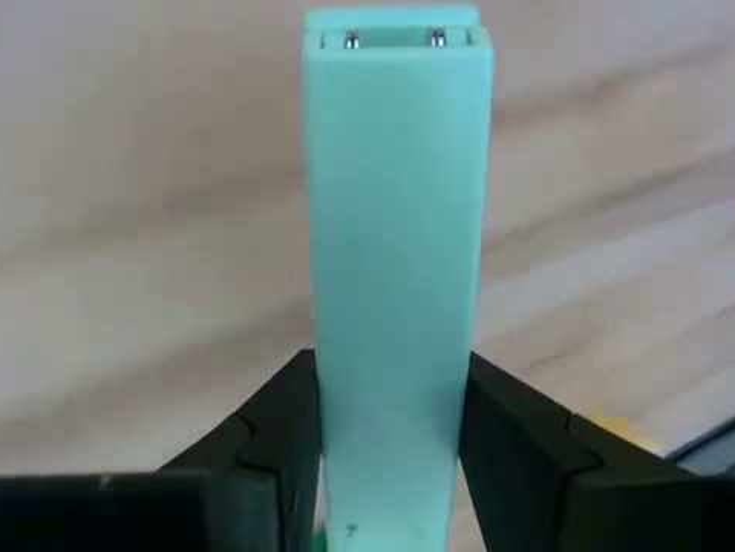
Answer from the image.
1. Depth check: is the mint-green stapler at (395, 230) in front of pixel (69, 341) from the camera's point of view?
Yes
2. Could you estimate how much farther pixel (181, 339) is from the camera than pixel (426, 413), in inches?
Approximately 2.6 in
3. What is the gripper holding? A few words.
a long mint-green object
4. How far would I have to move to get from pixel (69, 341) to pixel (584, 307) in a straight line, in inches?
Approximately 8.2 in
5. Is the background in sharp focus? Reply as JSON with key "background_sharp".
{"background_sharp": false}
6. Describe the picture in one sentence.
Two black gripper fingers hold a long mint-green object with two small metal parts at its top end, above a blurry, light surface with wood-like streaks.
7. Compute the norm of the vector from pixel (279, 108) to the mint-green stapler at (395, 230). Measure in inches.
Approximately 3.4 in
